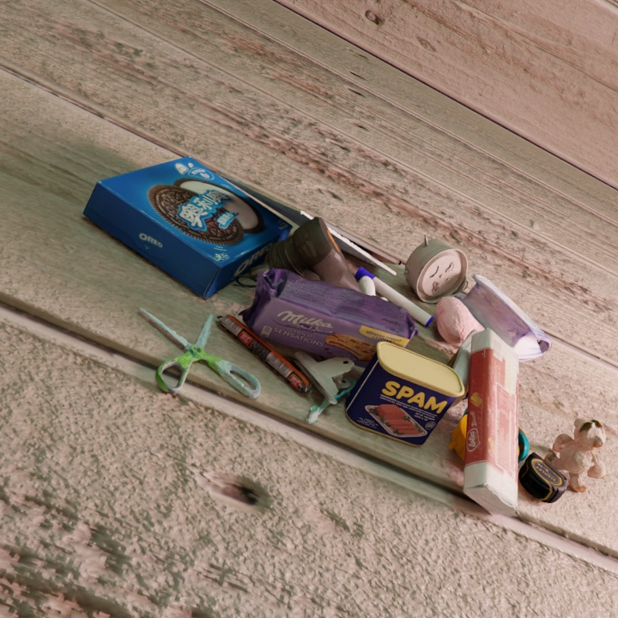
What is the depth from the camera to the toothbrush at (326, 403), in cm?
93.9
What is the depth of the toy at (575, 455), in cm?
106.0
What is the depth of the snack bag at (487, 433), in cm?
95.9
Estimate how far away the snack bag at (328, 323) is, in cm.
95.8
